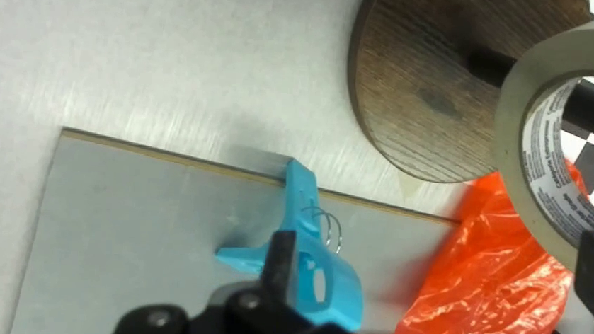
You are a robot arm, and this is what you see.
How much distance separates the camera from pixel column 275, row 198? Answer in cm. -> Around 33.9 centimeters
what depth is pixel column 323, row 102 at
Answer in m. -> Around 0.324 meters
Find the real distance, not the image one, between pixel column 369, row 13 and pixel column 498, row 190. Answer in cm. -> Around 18.2 centimeters
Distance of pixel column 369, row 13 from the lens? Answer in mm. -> Around 294 millimeters
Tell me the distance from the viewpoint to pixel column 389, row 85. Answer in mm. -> Around 316 millimeters
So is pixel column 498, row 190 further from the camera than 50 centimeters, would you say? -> No
